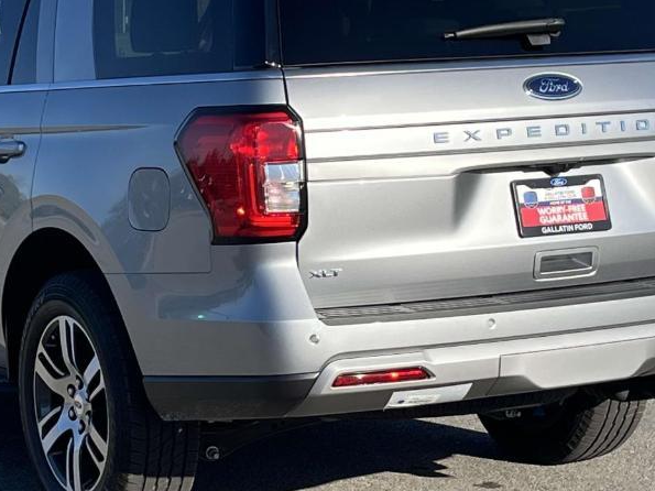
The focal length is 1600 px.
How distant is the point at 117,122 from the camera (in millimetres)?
4976

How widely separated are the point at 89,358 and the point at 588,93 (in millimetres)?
1829

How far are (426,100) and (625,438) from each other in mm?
2157

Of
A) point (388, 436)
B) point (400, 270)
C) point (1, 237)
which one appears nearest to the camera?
point (400, 270)

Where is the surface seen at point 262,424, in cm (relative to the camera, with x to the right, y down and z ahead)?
(-20, 56, 503)

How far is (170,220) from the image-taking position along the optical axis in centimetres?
471

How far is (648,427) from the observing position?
6.76m

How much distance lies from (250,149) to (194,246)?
1.14 feet

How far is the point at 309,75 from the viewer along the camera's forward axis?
180 inches

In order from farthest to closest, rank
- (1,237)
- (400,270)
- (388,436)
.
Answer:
1. (388,436)
2. (1,237)
3. (400,270)

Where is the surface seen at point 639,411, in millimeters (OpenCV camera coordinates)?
(1185, 630, 6161)

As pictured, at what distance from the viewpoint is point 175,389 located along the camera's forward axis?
4.77 metres

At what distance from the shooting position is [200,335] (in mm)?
4661

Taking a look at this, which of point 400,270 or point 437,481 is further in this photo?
point 437,481

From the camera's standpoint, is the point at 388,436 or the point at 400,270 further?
the point at 388,436

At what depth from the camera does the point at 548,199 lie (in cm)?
483

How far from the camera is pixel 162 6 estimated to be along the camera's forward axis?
16.6 ft

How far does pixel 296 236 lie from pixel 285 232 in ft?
0.11

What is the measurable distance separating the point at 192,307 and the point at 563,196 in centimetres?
117

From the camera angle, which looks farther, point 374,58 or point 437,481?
point 437,481

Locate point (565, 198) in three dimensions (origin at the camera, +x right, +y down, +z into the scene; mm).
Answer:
(717, -142, 4864)

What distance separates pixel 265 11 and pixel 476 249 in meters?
0.93

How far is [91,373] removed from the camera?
5228 millimetres
